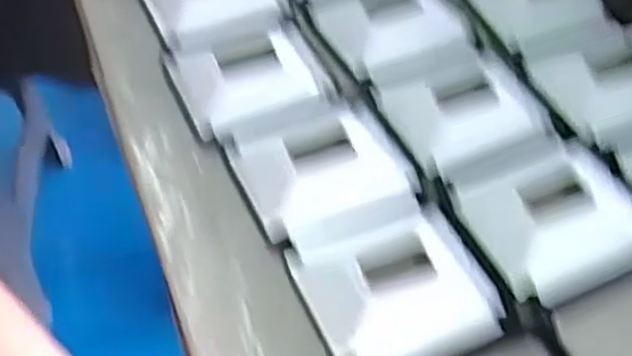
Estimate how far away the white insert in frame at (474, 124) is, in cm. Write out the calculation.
Edge pixels: (400, 139), (533, 96)
Actual size ≈ 6.9 cm
Size in pixels = √((533 - 400)² + (139 - 96)²) = 140 px
Focal length ≈ 760 px
Depth = focal length · actual size / size in pixels = 760 · 6.9 / 140 = 37.5 cm
